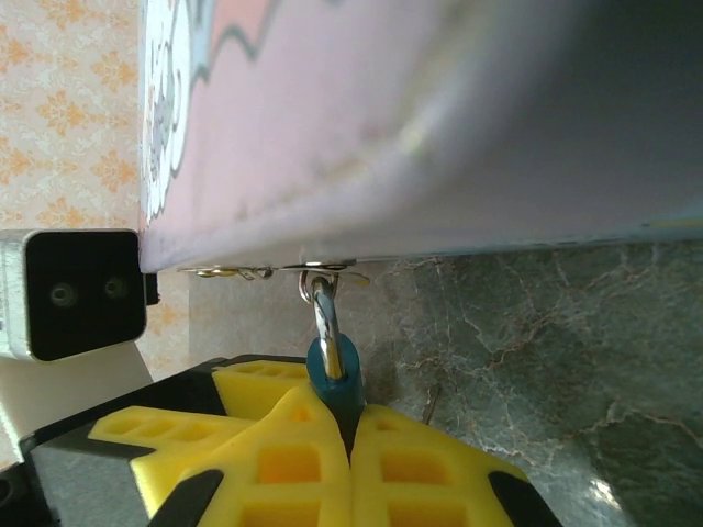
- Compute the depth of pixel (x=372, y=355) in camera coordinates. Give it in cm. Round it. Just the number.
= 16
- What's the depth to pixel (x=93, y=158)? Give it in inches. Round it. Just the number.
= 24
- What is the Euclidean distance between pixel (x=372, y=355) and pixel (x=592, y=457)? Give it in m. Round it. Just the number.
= 0.08
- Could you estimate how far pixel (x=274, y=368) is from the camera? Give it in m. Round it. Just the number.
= 0.16
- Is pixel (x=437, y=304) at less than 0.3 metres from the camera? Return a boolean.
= true
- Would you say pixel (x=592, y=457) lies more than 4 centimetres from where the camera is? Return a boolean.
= true
